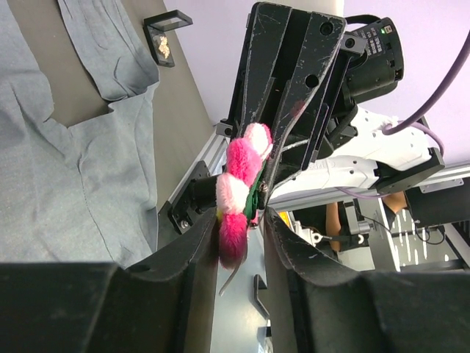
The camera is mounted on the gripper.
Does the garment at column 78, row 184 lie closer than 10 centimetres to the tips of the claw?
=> No
